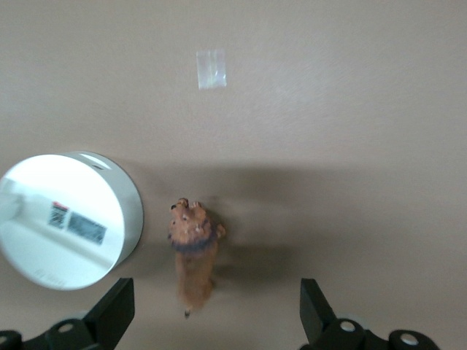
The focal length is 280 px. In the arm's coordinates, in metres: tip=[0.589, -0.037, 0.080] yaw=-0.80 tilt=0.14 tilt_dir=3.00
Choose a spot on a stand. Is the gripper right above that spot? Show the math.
Stand: pixel (66, 219)
Spot straight below the gripper: (236, 228)
Gap right in the picture ≈ -0.147 m
Gap up in the picture ≈ 0.014 m
Picture right, in the arm's axes = (cos(yaw), sin(yaw)) = (cos(-0.80), sin(-0.80)) = (0.697, -0.717)
Picture up, in the arm's axes = (-sin(yaw), cos(yaw)) = (0.717, 0.697)
Move = gap right * picture right + gap up * picture up = -0.147 * (0.697, -0.717) + 0.014 * (0.717, 0.697) = (-0.092, 0.115) m
Target = tip + move = (0.589, -0.037) + (-0.092, 0.115) = (0.497, 0.078) m
Length of the move = sqrt((-0.092)^2 + 0.115^2) = 0.147 m
Lined up (within 0.02 m)? 0.147 >= 0.02, so no
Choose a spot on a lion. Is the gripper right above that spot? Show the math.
Lion: pixel (195, 251)
Spot straight below the gripper: (236, 228)
Gap right in the picture ≈ -0.021 m
Gap up in the picture ≈ 0.007 m, after correcting for the viewing angle (in raw pixels, the point is below the landing spot)
Picture right, in the arm's axes = (cos(yaw), sin(yaw)) = (cos(-0.80), sin(-0.80)) = (0.697, -0.717)
Picture up, in the arm's axes = (-sin(yaw), cos(yaw)) = (0.717, 0.697)
Move = gap right * picture right + gap up * picture up = -0.021 * (0.697, -0.717) + 0.007 * (0.717, 0.697) = (-0.010, 0.020) m
Target = tip + move = (0.589, -0.037) + (-0.010, 0.020) = (0.579, -0.017) m
Length of the move = sqrt((-0.010)^2 + 0.020^2) = 0.022 m
Lined up (within 0.02 m)? 0.022 >= 0.02, so no
